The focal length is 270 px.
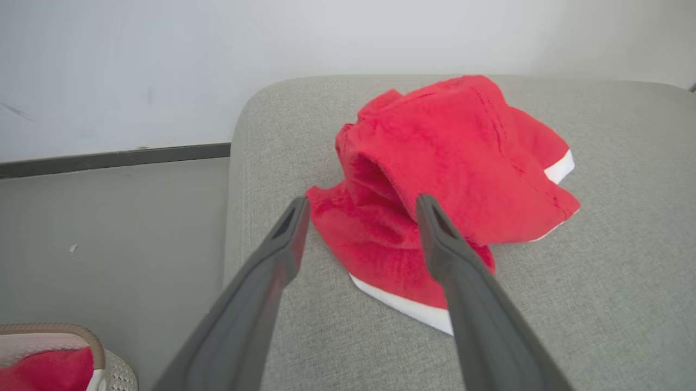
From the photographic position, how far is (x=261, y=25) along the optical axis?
505 millimetres

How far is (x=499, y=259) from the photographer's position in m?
0.20

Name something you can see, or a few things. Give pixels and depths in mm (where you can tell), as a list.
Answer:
- clothing (461,152)
- seat (598,282): 200 mm

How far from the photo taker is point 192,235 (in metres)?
0.51

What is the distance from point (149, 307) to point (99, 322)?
0.07 m

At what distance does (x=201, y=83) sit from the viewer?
1.890 ft

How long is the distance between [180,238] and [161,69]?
345 mm

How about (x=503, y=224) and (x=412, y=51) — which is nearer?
(x=503, y=224)

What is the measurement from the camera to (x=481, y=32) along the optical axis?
0.59 metres

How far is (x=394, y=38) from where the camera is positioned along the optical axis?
22.45 inches

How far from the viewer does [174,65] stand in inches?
21.02

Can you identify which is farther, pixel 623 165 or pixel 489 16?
pixel 489 16

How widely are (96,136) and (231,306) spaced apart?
824 millimetres

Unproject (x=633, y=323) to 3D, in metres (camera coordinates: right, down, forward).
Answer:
(0.205, 0.093, 0.184)

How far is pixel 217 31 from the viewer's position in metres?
0.50

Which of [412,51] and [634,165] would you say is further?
[412,51]

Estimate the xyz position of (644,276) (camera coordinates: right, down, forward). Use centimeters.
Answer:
(24.1, 6.6, 20.9)

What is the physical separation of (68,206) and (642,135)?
94.3 centimetres
